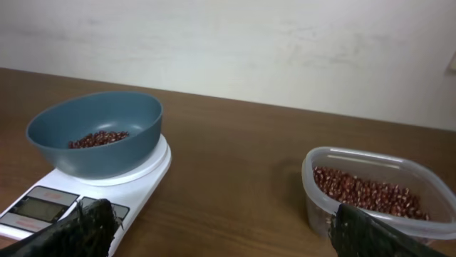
How much more must the gripper move forward for its fingers to be level with the bowl at (117,111) in m? Return JSON. Answer: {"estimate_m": 0.299}
What's the approach distance from the fingertips to the scale at (45,204) in m? Return JSON. Answer: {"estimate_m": 0.148}
How far do the fingertips need to slide left or right to match up with the bowl at (117,111) in m? Return JSON. Positive means right. Answer: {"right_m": -0.188}
Is the scale at (45,204) left or right of the gripper, and by how much in m? Return JSON. Use signs: + is right. Answer: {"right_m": -0.227}
